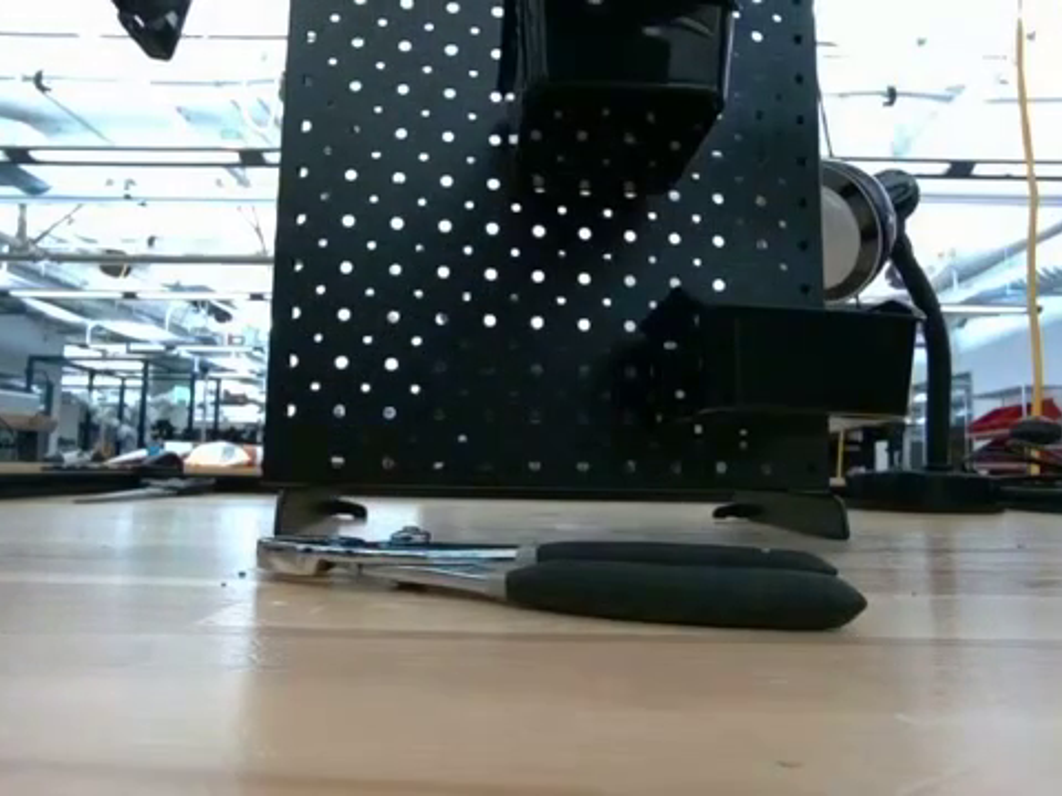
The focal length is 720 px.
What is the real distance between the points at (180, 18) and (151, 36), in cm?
3.5
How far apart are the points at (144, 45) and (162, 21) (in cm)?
2.5
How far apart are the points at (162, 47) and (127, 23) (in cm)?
2.5
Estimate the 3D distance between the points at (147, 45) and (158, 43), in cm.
1.0
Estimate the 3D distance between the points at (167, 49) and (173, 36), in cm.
1.4
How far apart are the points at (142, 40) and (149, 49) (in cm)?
0.9
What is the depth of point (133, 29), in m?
0.46
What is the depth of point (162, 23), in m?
0.48
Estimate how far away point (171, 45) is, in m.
0.48
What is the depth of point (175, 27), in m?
0.49
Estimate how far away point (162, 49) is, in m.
0.47
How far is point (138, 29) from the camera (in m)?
0.46
